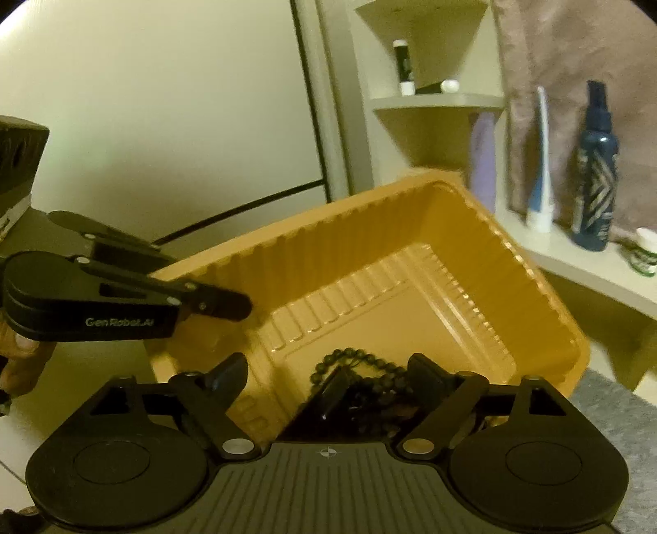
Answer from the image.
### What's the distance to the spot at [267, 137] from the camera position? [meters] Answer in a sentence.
The spot at [267, 137] sits 0.424 meters from the camera.

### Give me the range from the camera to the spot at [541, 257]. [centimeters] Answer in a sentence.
The spot at [541, 257] sits 21.4 centimeters from the camera.

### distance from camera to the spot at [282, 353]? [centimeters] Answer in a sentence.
The range from the camera to the spot at [282, 353] is 21.3 centimeters.

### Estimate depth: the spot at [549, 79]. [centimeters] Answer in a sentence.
The range from the camera to the spot at [549, 79] is 18.1 centimeters.

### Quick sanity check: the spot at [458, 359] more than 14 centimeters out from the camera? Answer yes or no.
yes

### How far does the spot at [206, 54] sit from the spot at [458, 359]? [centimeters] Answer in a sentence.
Measured in 3D, the distance from the spot at [458, 359] to the spot at [206, 54] is 48.7 centimeters.

